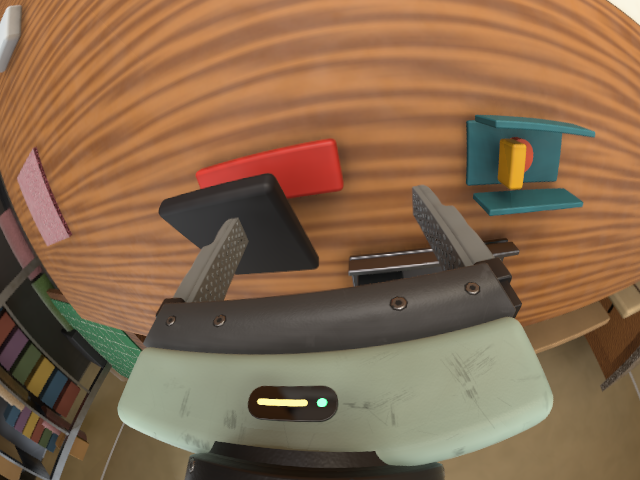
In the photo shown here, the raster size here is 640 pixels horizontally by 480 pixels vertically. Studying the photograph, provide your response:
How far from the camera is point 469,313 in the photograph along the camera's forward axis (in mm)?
49

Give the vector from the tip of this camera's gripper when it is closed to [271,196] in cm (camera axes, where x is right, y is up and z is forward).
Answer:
(-3.5, 1.3, 0.6)

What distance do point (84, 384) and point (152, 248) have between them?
289.1 cm

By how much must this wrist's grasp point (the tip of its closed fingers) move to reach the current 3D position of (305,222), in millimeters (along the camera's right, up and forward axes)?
(-22, 7, 166)

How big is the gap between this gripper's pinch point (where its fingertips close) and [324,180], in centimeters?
12.1

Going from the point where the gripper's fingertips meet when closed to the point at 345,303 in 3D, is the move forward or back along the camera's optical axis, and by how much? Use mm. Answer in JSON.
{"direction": "back", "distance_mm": 90}

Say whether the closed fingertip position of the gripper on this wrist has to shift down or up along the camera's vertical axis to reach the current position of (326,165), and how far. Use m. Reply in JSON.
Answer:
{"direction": "up", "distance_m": 0.064}

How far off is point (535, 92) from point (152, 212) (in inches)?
22.77

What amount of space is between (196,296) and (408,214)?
0.26m

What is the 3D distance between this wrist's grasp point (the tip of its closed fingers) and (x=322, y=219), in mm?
161

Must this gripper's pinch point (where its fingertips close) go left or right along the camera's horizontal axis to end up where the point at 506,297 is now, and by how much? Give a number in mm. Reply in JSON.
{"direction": "right", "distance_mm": 45}

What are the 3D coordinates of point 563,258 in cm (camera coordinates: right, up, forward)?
(45.1, -3.4, 29.3)

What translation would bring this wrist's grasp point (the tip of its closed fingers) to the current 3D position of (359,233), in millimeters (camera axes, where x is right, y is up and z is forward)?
(49, -7, 166)

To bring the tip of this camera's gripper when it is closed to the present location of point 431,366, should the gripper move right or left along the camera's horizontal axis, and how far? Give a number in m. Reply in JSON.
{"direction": "right", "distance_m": 0.020}

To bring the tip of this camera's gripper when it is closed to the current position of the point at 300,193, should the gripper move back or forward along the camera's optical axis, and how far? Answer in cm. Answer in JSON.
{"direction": "forward", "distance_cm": 12.2}

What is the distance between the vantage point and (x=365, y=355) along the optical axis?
0.05m

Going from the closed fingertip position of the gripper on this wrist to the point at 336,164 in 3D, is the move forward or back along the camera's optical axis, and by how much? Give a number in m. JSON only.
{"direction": "forward", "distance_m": 0.100}

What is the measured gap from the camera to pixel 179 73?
21.8cm

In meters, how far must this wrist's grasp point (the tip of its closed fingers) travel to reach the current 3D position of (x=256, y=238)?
0.08

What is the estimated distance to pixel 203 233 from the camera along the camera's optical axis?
0.20 m
